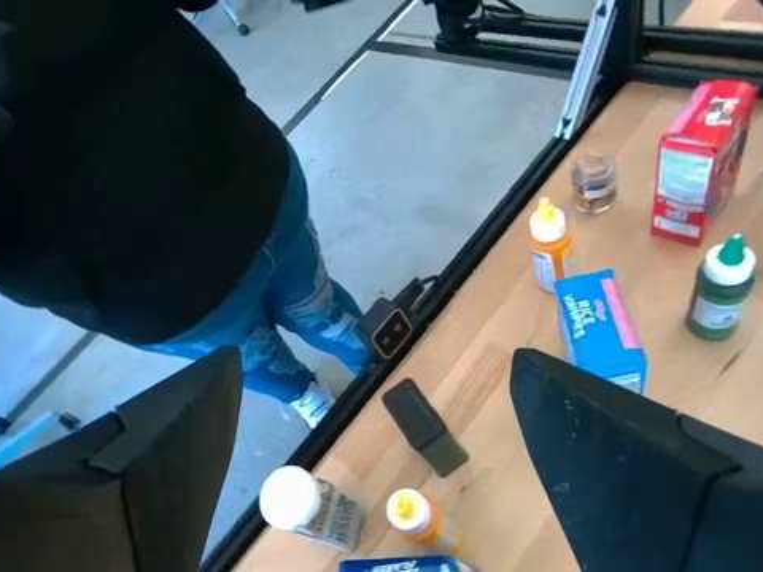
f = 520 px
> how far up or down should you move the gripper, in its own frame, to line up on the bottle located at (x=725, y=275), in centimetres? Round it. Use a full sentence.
The TCP, moving up or down in the tool frame to center on the bottle located at (x=725, y=275), needs to go 7 centimeters down.
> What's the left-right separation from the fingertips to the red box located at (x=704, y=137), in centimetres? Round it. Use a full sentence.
The lateral move that lines the hand up with the red box located at (x=704, y=137) is 27 centimeters right.
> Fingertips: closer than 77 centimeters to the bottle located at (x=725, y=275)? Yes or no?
Yes
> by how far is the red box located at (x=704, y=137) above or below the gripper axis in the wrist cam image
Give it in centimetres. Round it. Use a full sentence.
According to the wrist camera, the red box located at (x=704, y=137) sits relative to the claw's center line at 2 centimeters up.
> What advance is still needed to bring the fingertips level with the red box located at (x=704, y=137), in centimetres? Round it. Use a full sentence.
The remaining forward travel before the fingers are even with the red box located at (x=704, y=137) is 31 centimeters.
